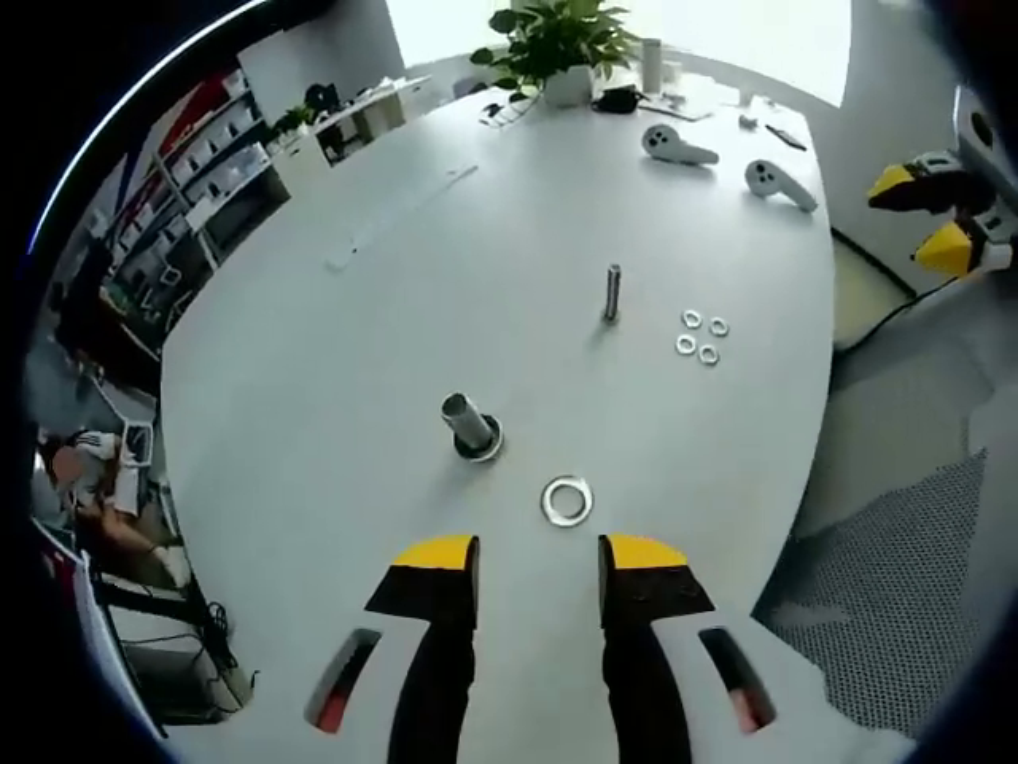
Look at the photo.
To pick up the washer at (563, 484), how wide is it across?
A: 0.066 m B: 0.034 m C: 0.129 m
B
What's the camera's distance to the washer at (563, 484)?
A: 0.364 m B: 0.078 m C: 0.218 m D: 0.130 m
C
